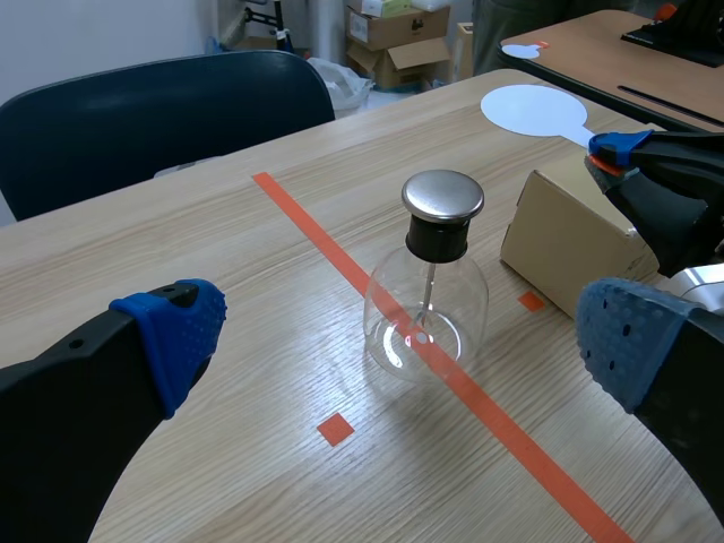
Q: Which is the more distant of the flask @ (x=427, y=308) and the surface at (x=309, y=36)?
A: the surface at (x=309, y=36)
Q: How far is the surface at (x=321, y=405) from where the picture was taken, in millimeters?
A: 330mm
Q: Measure the straight-line distance from the flask @ (x=427, y=308) to the surface at (x=321, y=405). Use millimeters.
A: 109mm
